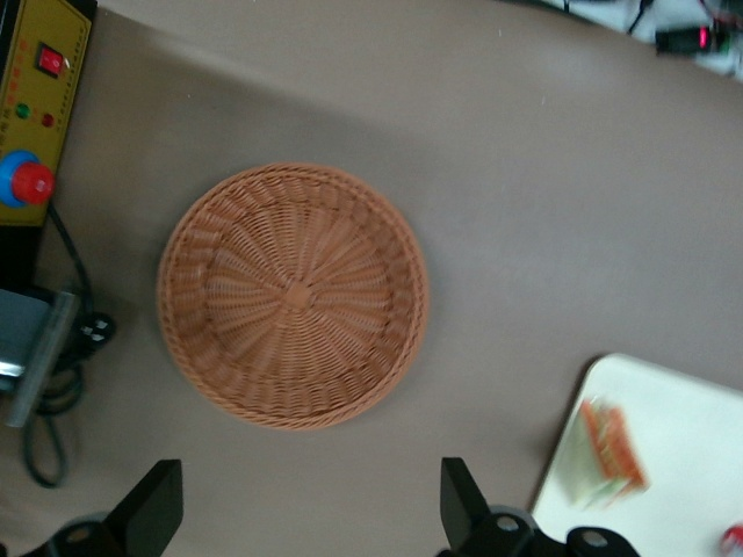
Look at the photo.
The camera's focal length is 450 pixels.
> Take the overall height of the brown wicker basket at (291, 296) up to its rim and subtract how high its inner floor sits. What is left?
0.04 m
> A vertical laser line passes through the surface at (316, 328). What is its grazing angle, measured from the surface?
88°
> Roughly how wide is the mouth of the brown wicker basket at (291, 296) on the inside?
0.27 m
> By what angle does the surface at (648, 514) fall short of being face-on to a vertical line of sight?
1°
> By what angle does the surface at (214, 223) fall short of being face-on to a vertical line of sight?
53°
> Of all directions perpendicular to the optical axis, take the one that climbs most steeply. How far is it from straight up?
84°
